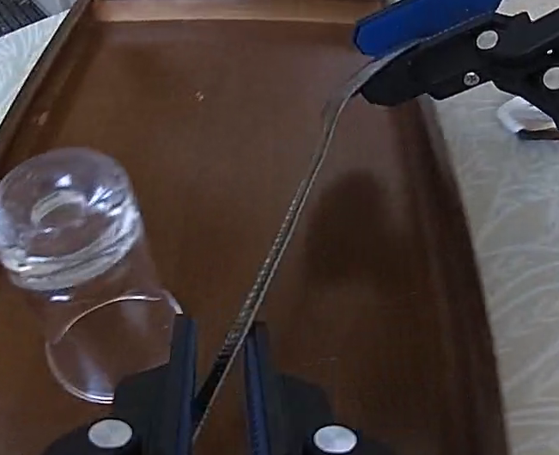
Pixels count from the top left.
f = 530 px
What is the depth value of point (82, 402)? -> 14.3 centimetres
Is point (325, 433) more in the foreground than point (352, 120)? -> Yep
Would you say point (217, 87) lies more than 41 centimetres from where the camera is? -> Nope
Between point (438, 433) and point (352, 120), what's the distance? -> 13.4 centimetres
What's the depth to point (438, 433)? -> 14.3 centimetres
Answer this for the image: point (148, 432) closer to the camera than point (66, 44)? -> Yep
